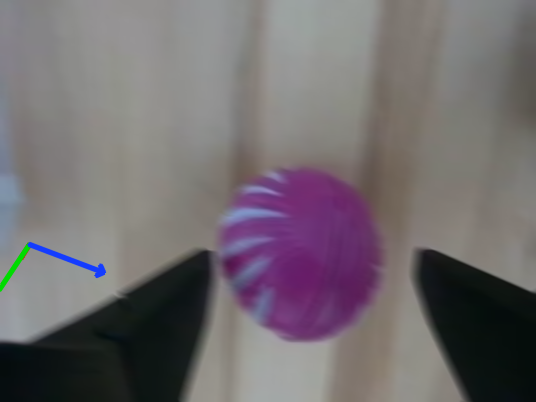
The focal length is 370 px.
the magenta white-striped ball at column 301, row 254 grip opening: 1.9 in
